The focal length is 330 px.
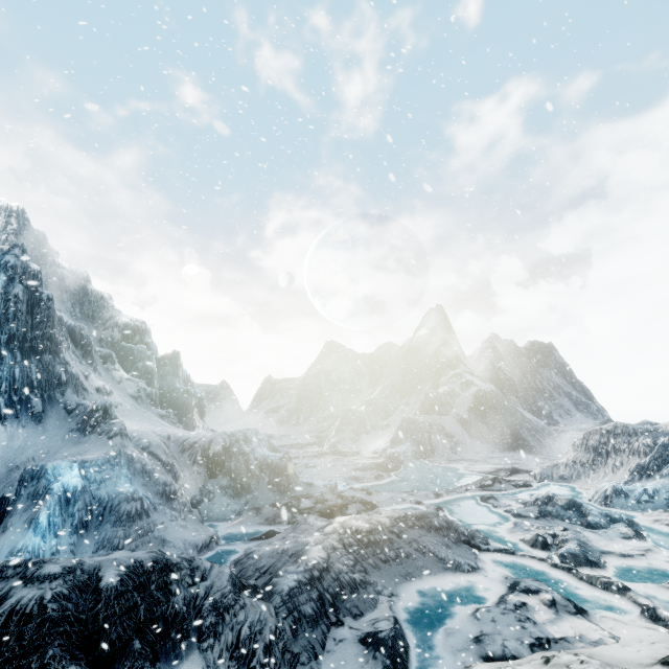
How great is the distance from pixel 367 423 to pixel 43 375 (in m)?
49.9

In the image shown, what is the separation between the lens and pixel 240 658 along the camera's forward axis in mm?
7875

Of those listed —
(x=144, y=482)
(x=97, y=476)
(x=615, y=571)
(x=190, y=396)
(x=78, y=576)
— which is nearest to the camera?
(x=78, y=576)

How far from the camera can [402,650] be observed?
28.7ft

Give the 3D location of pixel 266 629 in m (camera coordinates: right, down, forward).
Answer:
(-1.77, 7.65, 8.66)

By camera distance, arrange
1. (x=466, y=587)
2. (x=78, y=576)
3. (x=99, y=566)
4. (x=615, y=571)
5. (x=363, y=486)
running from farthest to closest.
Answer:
1. (x=363, y=486)
2. (x=615, y=571)
3. (x=466, y=587)
4. (x=99, y=566)
5. (x=78, y=576)

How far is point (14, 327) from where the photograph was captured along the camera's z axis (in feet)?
74.7

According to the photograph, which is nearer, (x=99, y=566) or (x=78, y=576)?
(x=78, y=576)

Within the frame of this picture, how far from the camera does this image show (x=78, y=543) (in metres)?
14.1

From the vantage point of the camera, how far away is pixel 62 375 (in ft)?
78.6

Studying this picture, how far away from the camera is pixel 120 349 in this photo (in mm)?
37719

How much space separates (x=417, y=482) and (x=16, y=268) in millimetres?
37917

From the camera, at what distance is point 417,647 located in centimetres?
955

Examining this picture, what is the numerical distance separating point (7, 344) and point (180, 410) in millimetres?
17350

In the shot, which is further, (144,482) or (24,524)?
(144,482)

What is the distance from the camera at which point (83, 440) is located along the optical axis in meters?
20.5

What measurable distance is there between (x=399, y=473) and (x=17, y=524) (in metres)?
32.2

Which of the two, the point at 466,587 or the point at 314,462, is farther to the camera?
the point at 314,462

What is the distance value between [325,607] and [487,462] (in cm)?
3787

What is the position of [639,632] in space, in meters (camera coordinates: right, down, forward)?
(8.58, 8.40, 9.41)

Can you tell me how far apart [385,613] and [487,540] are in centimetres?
842

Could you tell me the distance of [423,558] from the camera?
46.4 ft

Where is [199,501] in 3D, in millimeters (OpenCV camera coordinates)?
(-8663, 10670, 21406)
